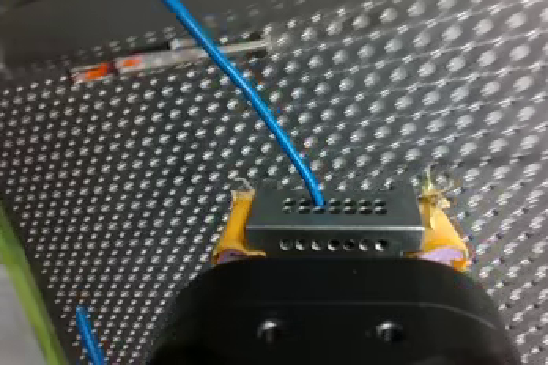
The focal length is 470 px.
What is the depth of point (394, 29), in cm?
32.6
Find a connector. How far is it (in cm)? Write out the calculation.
Pixel: (334, 233)
Edges: (246, 220), (421, 220)
Span in pixels = 421 - 246 = 175 px
True span ≈ 4.3 cm
Distance = focal length × true span / span in pixels = 470 × 4.3 / 175 = 11.5 cm
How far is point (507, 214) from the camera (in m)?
0.345
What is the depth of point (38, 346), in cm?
61.4
